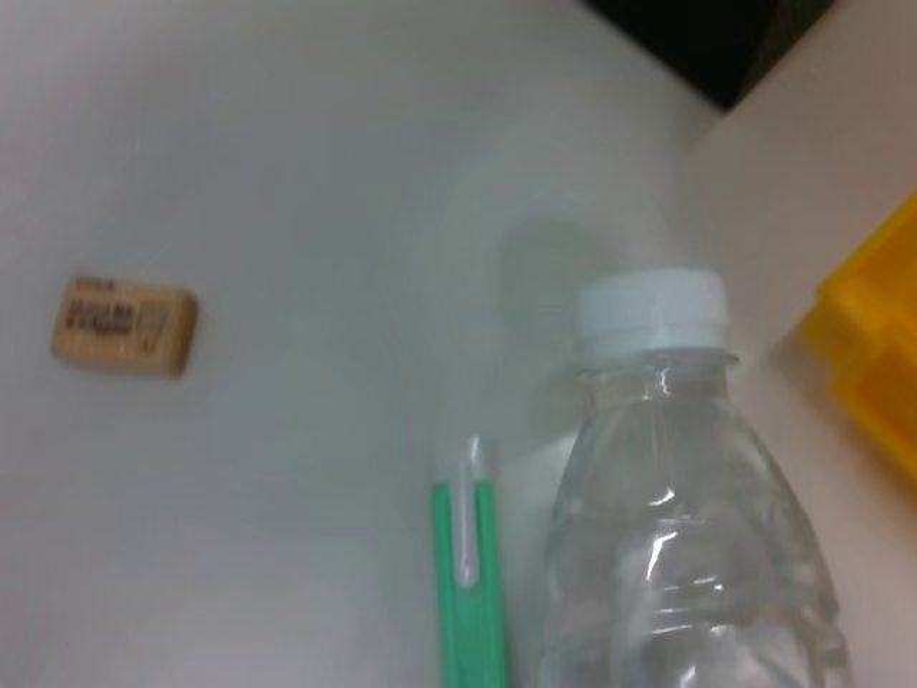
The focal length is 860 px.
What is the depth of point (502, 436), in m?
0.226
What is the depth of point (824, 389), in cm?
22.6
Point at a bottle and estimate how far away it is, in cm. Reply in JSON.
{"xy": [688, 574], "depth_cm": 17.9}
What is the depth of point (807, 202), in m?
0.240
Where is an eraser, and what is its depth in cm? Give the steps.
Location: (123, 326)
Endpoints: (118, 370), (130, 282)
Apparent span = √((130 - 118)² + (370 - 282)²) = 89 px
Actual span ≈ 2.3 cm
Depth = focal length × actual span / apparent span = 860 × 2.3 / 89 = 22.2 cm
